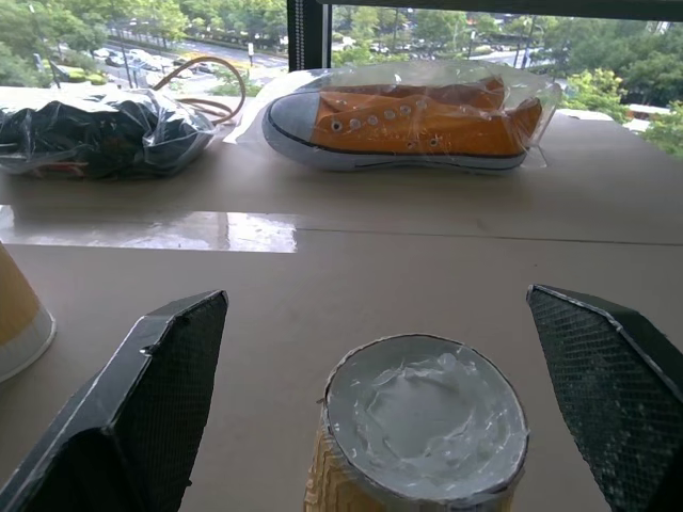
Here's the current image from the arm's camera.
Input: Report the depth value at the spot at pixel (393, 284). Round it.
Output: Roughly 26 cm.
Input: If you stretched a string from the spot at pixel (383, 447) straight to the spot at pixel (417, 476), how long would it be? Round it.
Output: The distance is about 1 cm.
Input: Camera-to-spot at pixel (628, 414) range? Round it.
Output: It's about 7 cm away.
